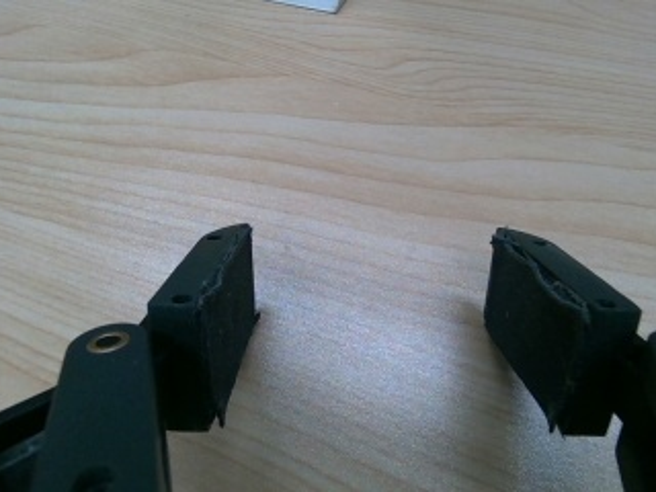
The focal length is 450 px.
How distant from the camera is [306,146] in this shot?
0.141 metres

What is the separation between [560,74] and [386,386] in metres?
0.138

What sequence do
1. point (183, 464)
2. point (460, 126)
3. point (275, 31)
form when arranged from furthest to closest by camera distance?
point (275, 31), point (460, 126), point (183, 464)

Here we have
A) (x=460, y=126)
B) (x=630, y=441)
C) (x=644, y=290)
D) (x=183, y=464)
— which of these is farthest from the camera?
(x=460, y=126)

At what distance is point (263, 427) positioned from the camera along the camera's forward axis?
93 mm

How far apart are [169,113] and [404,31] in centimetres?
10.0

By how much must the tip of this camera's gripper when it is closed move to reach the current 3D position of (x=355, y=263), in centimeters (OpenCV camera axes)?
(-0.3, -0.2, 0.4)

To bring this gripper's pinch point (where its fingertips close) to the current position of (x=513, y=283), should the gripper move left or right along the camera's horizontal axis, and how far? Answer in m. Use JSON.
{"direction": "right", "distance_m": 0.025}

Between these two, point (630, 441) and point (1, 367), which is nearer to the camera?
point (630, 441)

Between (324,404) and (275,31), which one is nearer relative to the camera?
(324,404)

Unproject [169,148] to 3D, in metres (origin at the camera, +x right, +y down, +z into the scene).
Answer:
(-0.050, -0.031, 0.141)

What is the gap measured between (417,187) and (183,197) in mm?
68

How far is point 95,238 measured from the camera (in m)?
0.121

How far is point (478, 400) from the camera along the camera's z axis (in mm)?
96

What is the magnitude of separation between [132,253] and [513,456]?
10.2 cm

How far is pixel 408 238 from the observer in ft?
0.396

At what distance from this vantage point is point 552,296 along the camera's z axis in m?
0.072

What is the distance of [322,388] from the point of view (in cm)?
9.7

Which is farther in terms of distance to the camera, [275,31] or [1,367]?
[275,31]

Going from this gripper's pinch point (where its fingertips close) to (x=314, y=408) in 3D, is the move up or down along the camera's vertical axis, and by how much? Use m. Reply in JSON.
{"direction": "down", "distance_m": 0.028}

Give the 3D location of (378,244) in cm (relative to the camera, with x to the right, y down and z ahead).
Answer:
(1.3, 0.0, 11.9)

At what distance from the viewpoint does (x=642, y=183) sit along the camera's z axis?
0.133 meters

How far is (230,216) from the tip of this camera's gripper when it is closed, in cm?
4.3

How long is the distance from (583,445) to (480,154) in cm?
8.6

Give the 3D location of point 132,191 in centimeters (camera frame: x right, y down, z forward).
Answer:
(-5.7, -1.6, 13.0)

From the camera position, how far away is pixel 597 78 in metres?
0.163

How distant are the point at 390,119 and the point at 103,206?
0.304ft
